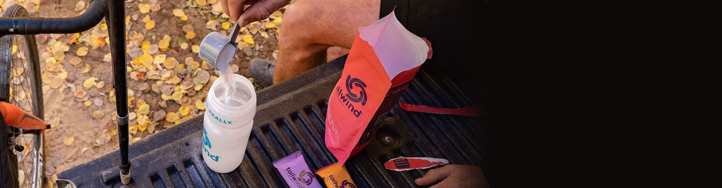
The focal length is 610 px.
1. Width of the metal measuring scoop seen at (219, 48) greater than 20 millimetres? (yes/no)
Yes
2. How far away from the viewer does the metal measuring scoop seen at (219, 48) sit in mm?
Approximately 775 millimetres
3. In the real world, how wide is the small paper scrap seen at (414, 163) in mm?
Approximately 19 millimetres
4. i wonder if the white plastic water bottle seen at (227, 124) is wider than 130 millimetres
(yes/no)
No
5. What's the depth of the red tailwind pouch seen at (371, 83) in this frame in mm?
Approximately 835 millimetres
